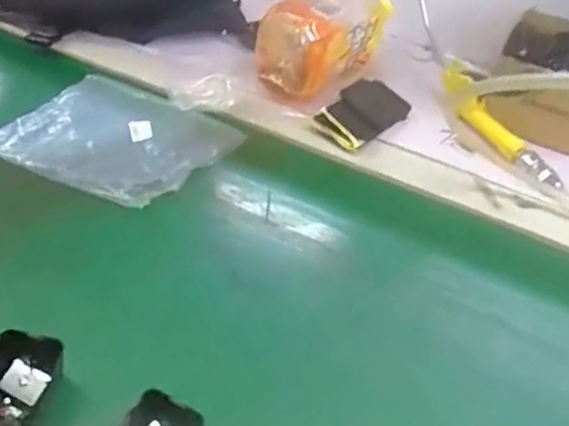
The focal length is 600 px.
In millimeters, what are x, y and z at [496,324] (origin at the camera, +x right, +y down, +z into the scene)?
(169, 89, 485)

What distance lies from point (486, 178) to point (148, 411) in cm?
39.6

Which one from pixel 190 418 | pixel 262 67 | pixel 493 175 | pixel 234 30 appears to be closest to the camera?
pixel 190 418

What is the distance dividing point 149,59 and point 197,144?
0.591ft

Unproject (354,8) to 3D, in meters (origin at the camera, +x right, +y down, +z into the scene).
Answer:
(0.074, -0.217, 0.631)

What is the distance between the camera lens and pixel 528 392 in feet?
1.509

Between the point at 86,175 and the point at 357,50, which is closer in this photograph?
the point at 86,175

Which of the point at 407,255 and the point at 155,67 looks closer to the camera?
the point at 407,255

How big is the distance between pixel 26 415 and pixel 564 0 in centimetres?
114.6

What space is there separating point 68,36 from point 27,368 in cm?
45.9

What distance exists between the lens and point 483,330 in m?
0.486

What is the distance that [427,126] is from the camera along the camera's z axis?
64.1 centimetres

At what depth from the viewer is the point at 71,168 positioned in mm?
551

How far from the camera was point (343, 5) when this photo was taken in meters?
0.625

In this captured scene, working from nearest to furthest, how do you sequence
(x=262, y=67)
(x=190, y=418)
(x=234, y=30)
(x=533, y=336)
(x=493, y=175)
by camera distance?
(x=190, y=418) < (x=533, y=336) < (x=493, y=175) < (x=262, y=67) < (x=234, y=30)

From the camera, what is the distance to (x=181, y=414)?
0.360 meters

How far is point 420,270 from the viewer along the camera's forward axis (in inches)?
20.12

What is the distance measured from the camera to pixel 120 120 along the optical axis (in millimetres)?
599

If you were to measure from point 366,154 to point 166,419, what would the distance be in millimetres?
333

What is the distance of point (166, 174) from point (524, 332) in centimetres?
32.8

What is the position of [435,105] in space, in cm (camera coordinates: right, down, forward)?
(16.3, -11.7, 64.9)

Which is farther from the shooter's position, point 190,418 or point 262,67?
point 262,67

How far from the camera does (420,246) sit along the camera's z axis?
1.697ft
